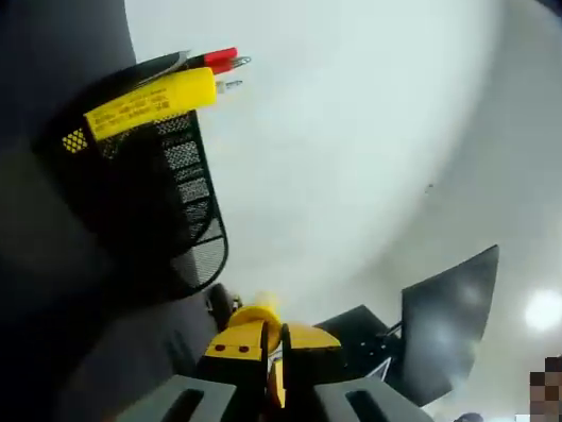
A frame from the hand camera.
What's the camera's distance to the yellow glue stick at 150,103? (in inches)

4.5

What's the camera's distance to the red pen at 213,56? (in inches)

5.3

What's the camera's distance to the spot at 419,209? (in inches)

63.3

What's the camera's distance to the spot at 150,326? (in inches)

6.4

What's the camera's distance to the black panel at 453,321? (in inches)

16.8

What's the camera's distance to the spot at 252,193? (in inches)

30.3

